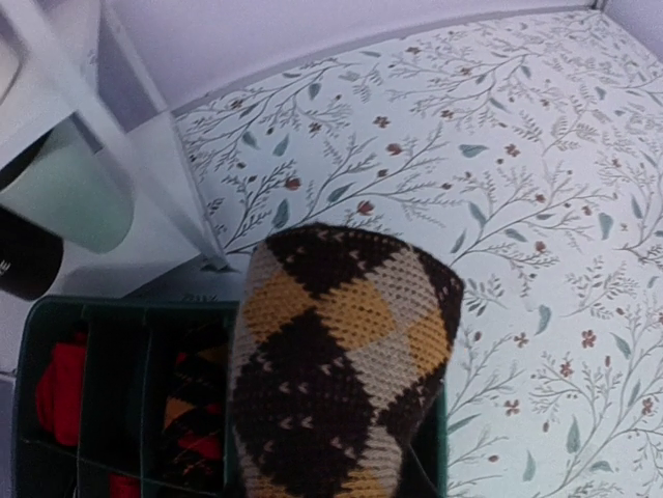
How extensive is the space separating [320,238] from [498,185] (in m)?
0.297

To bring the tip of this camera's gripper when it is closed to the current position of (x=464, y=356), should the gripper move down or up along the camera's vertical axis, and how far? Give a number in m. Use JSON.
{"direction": "down", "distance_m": 0.035}

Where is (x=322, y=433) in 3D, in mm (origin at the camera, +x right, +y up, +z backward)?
(-1, -31, -53)

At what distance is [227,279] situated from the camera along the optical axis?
0.298 metres

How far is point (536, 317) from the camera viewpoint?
0.833ft

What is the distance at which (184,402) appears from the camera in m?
0.195

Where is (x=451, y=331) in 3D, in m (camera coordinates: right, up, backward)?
(0.027, -0.019, -0.072)

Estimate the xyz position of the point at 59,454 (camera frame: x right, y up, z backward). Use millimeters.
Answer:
(-208, -163, -184)

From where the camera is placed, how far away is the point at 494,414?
22.7 centimetres

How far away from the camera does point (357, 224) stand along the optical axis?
0.309m

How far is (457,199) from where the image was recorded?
1.009 feet

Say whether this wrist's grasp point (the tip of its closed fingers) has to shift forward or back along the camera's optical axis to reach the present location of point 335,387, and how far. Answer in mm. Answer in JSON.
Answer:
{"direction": "back", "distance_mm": 37}

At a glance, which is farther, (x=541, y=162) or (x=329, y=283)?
(x=541, y=162)

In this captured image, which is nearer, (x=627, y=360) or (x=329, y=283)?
(x=329, y=283)

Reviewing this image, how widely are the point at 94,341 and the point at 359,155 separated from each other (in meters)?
0.286

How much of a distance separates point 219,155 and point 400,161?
0.191 metres

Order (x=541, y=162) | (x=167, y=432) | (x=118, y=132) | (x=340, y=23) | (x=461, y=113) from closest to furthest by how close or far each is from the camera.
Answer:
(x=118, y=132)
(x=167, y=432)
(x=541, y=162)
(x=461, y=113)
(x=340, y=23)

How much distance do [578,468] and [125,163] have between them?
1.252ft

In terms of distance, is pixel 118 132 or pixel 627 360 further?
pixel 627 360

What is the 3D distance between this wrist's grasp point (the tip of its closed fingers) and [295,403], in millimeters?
47

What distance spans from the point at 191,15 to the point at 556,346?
1.605ft

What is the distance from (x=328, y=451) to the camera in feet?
0.168

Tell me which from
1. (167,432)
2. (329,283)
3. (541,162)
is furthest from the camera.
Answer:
(541,162)

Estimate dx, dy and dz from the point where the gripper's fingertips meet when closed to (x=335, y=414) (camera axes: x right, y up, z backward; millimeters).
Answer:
(1, 23, 39)

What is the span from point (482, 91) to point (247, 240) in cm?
31.5

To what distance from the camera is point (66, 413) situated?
7.53 inches

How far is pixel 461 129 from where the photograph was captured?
34.3 centimetres
